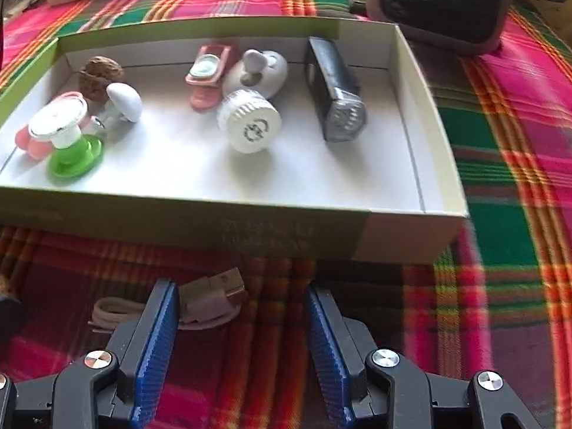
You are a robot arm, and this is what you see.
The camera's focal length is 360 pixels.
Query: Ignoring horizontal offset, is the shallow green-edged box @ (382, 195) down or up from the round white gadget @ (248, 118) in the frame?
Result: down
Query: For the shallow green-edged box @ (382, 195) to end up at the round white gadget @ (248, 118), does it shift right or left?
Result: left
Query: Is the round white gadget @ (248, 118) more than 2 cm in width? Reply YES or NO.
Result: YES.
